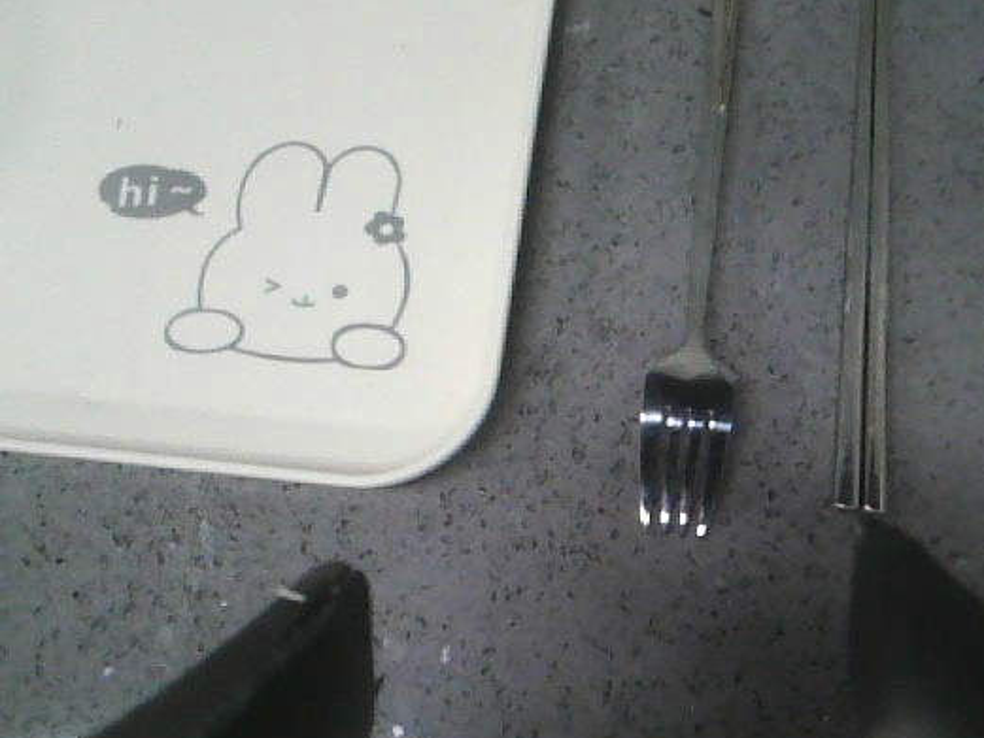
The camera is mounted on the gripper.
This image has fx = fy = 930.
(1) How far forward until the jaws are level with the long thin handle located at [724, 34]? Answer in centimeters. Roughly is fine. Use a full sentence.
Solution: Moving straight along its axis, the tool tip reaches the level of the long thin handle located at [724, 34] after 22 centimeters.
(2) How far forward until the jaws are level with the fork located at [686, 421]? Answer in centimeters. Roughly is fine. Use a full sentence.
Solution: Moving straight along its axis, the tool tip reaches the level of the fork located at [686, 421] after 13 centimeters.
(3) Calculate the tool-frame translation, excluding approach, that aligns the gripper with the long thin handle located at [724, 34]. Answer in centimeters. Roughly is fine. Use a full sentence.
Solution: The sideways and vertical offset from the gripper's axis to the long thin handle located at [724, 34] is 4 centimeters right and 7 centimeters up.
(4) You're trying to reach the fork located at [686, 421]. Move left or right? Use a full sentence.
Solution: From the hand's current position, the fork located at [686, 421] is to the right.
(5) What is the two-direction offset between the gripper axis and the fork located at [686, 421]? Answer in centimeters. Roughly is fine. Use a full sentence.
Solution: The alignment correction needed for the fork located at [686, 421] in the tool frame is 2 centimeters right and 3 centimeters down.
